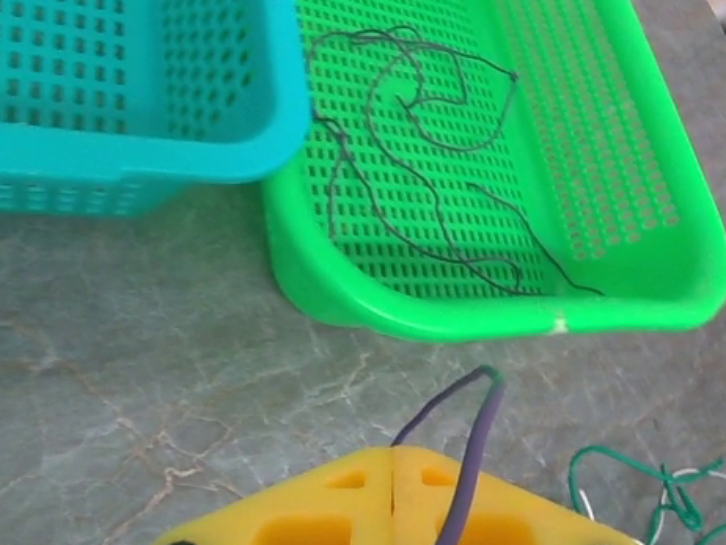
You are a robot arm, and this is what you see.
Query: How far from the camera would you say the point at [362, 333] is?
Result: Roughly 31.9 centimetres.
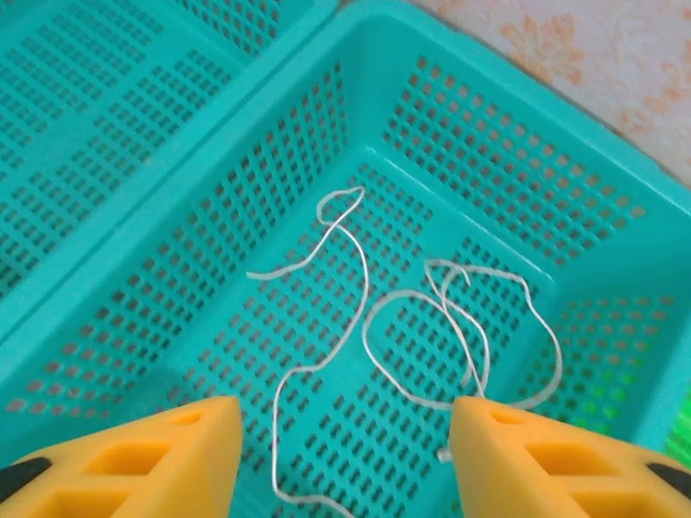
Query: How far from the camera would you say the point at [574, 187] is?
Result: Roughly 26.3 centimetres.
